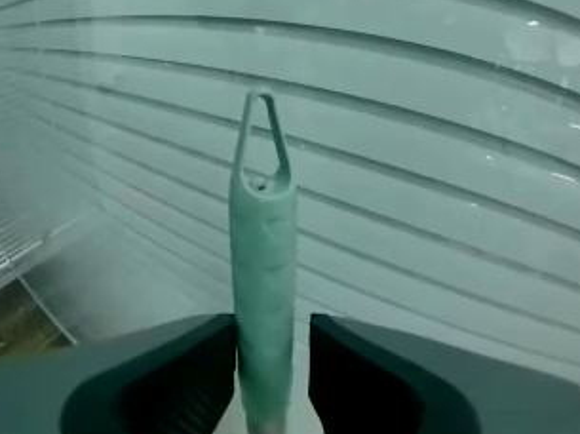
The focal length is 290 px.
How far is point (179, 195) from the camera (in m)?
0.163
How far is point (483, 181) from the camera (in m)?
0.088
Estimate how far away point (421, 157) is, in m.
0.095
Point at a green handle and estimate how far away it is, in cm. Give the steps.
Location: (259, 206)
Edges: (232, 256), (295, 256)
Apparent span = 295 - 232 = 63 px
Actual span ≈ 2.1 cm
Depth = focal length × actual span / apparent span = 290 × 2.1 / 63 = 9.7 cm
